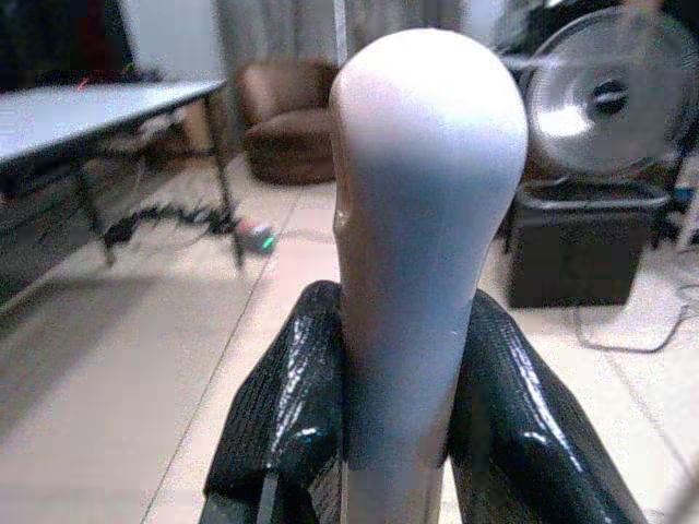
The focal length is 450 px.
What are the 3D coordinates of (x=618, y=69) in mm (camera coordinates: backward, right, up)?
(-1085, 649, 469)

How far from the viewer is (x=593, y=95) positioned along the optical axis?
1.114 meters

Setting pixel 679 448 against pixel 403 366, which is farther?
pixel 679 448

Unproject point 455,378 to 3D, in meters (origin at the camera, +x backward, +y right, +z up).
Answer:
(-0.070, 0.016, -0.018)

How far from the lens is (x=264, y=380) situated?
0.061 metres

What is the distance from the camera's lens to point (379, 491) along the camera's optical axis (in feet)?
0.265

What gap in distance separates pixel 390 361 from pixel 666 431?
110.0 centimetres

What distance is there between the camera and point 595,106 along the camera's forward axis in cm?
111.8

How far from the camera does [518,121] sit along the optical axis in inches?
2.46

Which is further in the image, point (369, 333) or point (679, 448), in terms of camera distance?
point (679, 448)

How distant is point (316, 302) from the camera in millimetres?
69

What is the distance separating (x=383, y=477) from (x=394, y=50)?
6.9 cm

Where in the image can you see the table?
[76, 114]

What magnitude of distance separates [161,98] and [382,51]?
118.0 cm

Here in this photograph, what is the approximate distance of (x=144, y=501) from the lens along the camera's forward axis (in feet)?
2.779

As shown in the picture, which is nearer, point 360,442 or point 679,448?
point 360,442

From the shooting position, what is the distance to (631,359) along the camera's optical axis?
1.046 m

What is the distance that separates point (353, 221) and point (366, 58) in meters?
0.024
